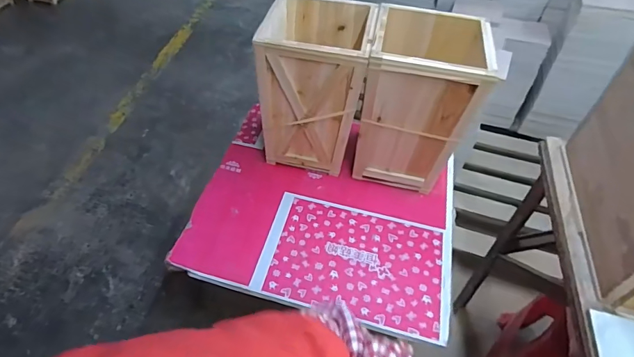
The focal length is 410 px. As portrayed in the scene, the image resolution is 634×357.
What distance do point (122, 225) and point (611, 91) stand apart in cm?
143.1

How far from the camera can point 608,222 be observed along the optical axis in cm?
66.0

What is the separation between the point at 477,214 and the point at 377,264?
2.524ft

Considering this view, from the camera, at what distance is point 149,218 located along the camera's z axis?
4.991ft

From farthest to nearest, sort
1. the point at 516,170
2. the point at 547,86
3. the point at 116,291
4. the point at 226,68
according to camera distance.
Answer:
1. the point at 226,68
2. the point at 547,86
3. the point at 516,170
4. the point at 116,291

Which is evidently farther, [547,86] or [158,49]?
[158,49]

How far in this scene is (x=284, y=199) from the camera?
1.054m

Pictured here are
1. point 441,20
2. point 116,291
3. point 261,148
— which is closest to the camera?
point 441,20

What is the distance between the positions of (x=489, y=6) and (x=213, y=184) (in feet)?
4.279

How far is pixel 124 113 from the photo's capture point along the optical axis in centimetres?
192.5

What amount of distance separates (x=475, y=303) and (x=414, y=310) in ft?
2.024

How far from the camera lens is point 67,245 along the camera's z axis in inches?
56.01

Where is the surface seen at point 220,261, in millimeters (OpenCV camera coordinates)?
(-219, 187, 927)

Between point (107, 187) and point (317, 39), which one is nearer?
point (317, 39)

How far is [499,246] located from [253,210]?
2.052 feet

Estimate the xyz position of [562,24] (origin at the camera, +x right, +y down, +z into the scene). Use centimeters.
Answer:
(89.6, -56.6, 159.3)

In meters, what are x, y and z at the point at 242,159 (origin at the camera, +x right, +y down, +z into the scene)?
(-0.208, -0.052, 1.141)

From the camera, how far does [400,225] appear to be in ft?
3.387

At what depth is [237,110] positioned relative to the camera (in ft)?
6.245

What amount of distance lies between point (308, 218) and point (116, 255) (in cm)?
78.7

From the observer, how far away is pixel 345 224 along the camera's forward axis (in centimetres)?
102.0

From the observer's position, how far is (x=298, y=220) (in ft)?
3.335
